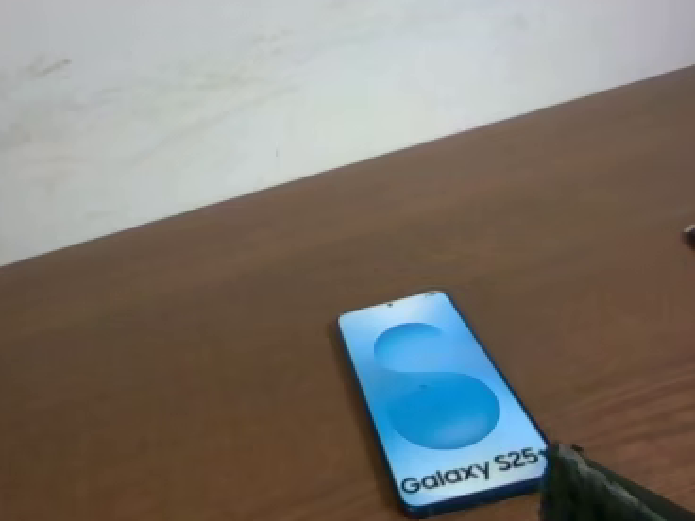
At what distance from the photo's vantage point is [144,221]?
0.607m

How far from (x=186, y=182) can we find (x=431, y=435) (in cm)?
39.1

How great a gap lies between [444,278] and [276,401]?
157 millimetres

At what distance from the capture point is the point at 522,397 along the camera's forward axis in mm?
341

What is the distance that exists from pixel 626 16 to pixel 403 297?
1.466 ft

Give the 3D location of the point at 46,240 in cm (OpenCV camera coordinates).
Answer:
(-30.3, -2.0, 58.2)

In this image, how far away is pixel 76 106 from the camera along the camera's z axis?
538mm

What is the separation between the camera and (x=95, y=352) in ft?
1.405

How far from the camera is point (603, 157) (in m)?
0.576

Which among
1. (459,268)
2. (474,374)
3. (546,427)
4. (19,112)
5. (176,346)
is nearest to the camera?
(546,427)

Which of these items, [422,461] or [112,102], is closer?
[422,461]

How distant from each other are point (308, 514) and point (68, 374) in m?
0.218

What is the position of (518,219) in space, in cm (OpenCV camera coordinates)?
(13.1, -3.1, 50.4)

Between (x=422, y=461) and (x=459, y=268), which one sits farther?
(x=459, y=268)

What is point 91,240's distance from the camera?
0.594m

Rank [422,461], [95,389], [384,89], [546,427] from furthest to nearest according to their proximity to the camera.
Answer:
[384,89], [95,389], [546,427], [422,461]

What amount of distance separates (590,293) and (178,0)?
410mm

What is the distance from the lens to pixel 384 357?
371 mm

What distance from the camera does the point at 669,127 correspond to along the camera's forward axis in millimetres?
608

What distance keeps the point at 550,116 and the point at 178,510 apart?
55.4 cm

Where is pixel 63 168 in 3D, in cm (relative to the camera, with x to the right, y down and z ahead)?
(-27.3, -8.9, 55.8)

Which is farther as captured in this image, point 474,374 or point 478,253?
point 478,253

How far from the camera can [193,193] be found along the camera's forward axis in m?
0.612
